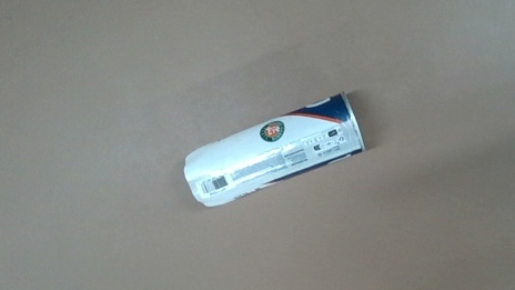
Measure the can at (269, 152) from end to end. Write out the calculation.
True span ≈ 20.7 cm
Edges: (188, 184), (355, 120)
Span in pixels = sqrt((355 - 188)^2 + (184 - 120)^2) = 179 px
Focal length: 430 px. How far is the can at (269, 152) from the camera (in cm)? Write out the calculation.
Depth = focal length * true span / span in pixels = 430 * 20.7 / 179 = 49.7 cm
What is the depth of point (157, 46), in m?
0.545
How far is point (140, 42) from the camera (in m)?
0.545
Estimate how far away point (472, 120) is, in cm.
54.3
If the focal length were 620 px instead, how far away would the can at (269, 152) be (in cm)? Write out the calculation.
Depth = focal length * true span / span in pixels = 620 * 20.7 / 179 = 71.7 cm
